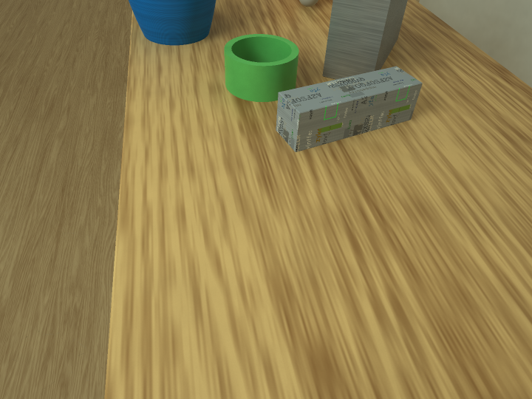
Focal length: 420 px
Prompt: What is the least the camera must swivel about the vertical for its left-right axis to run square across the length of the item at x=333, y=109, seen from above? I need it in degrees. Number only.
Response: 61

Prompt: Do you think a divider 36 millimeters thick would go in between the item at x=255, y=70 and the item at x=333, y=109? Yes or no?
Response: yes

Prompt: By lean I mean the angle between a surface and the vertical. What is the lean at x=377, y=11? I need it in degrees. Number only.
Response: 0

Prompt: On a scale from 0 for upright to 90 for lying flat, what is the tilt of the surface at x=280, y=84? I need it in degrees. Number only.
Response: 0

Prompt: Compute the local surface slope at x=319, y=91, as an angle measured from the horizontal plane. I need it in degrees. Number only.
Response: 0

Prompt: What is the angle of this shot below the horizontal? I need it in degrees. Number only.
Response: 43

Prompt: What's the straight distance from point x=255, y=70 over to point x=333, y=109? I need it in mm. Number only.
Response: 119

